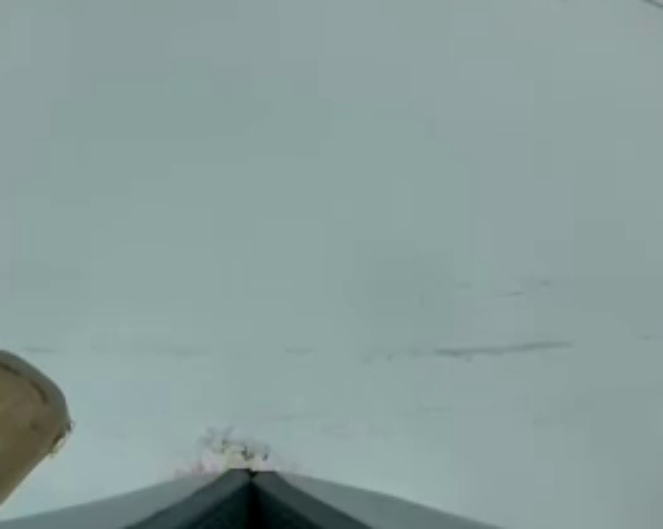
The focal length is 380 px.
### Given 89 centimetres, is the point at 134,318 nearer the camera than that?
yes

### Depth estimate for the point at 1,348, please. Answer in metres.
0.510

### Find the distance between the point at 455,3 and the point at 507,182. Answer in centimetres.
45.9

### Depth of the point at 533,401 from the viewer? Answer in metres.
0.623

